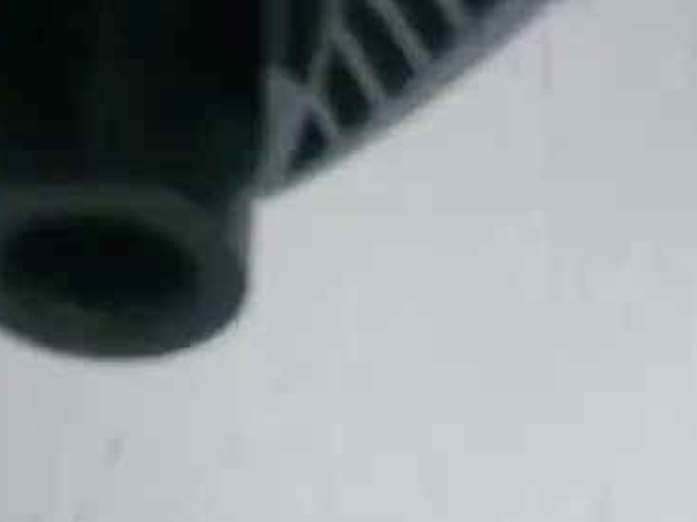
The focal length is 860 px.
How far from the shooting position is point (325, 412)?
0.263 meters

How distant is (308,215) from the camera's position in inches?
10.89

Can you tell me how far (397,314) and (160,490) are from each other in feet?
0.299

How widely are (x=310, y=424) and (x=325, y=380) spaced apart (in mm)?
14

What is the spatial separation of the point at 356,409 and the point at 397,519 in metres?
0.035

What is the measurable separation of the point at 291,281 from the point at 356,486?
6.7 cm

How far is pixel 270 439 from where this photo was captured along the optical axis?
259 millimetres

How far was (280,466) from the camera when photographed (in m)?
0.258

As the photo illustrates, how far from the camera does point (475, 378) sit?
27.1 cm

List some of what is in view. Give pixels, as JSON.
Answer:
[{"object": "black sleeve", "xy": [101, 264]}]

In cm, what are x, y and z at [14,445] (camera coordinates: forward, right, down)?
(25.0, -10.0, 5.5)

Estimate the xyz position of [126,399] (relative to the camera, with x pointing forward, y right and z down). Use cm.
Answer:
(25.7, -6.8, 4.2)

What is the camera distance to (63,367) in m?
0.257

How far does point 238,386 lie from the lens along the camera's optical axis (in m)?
0.262

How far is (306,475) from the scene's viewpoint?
0.258m
